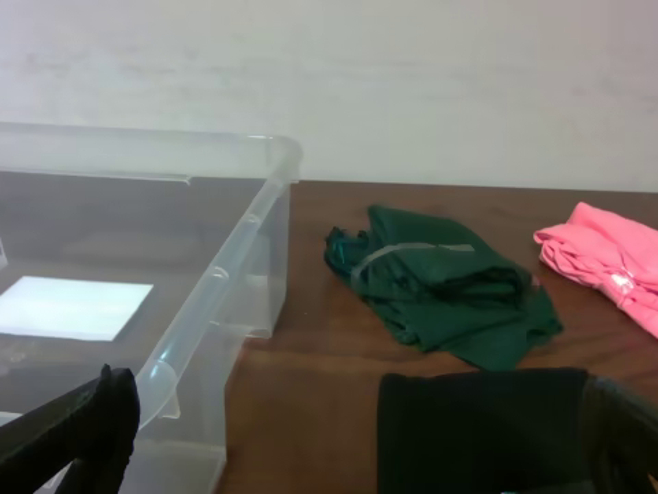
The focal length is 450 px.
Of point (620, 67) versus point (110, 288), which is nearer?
point (110, 288)

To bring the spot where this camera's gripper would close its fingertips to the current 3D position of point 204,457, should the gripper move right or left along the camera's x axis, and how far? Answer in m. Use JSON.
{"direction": "left", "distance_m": 0.078}

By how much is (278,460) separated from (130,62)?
500mm

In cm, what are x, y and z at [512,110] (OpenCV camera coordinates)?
(23.1, -17.2, 54.3)

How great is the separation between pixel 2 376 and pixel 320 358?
0.722ft

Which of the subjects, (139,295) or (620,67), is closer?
(139,295)

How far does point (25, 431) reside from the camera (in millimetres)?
70

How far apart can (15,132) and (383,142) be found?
384mm

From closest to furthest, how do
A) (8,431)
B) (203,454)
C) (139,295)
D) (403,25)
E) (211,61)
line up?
1. (8,431)
2. (203,454)
3. (139,295)
4. (403,25)
5. (211,61)

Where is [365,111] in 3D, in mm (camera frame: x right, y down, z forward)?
(47, -169, 556)

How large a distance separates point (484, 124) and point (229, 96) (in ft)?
1.060

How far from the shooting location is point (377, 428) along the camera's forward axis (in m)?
0.280

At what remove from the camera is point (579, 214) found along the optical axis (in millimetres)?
439

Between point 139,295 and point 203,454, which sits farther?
point 139,295

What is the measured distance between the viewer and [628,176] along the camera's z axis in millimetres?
571

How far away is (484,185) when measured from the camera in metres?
0.598

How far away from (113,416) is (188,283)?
330 mm

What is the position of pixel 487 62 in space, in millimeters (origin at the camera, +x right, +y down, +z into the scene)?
(189, -220, 516)

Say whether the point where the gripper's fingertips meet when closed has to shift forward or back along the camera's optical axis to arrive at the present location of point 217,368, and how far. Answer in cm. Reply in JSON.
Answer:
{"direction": "forward", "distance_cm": 17.0}

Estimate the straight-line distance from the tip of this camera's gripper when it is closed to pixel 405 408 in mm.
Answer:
208

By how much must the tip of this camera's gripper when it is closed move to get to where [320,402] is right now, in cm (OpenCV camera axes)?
(-1.2, 7.1, 20.8)

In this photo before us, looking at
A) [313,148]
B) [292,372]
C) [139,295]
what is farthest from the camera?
[313,148]

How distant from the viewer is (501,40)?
50.3cm

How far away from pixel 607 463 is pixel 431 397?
0.715ft

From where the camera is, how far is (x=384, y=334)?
1.179 ft

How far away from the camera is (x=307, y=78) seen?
54.1cm

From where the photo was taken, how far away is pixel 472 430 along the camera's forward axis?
0.268m
